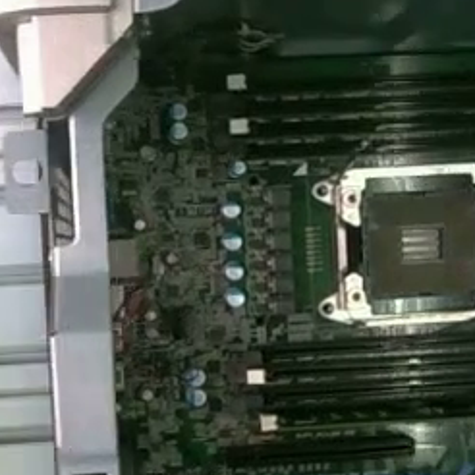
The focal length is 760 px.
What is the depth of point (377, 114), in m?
0.36
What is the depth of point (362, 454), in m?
0.36
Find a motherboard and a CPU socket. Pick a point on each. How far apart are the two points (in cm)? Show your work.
Motherboard: at (406, 275), depth ≈ 36.2 cm
CPU socket: at (431, 236), depth ≈ 36.2 cm
Gap across the image ≈ 2.2 cm
Depth gap = 36.2 − 36.2 = 0.0 cm
Distance = √(gap across the image² + depth gap²) = √(2.2² + 0.0²) = 2.2 cm
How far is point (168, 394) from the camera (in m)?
0.36
